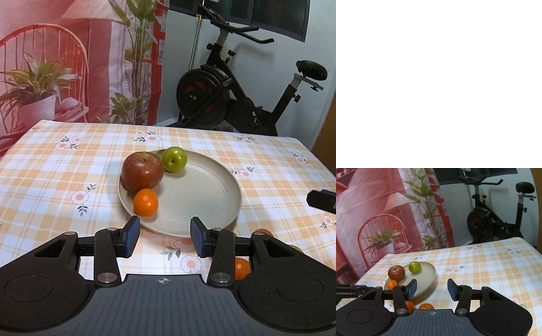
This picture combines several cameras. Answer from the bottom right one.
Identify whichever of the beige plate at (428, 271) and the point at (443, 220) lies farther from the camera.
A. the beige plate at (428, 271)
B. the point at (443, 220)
B
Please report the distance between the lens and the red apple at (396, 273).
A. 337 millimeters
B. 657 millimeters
A
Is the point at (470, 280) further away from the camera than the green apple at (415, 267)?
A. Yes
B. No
B
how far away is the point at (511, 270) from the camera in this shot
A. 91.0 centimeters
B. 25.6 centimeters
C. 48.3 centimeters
B
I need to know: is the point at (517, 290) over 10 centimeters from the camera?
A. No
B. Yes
B
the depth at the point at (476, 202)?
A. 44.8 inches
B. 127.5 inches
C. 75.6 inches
A
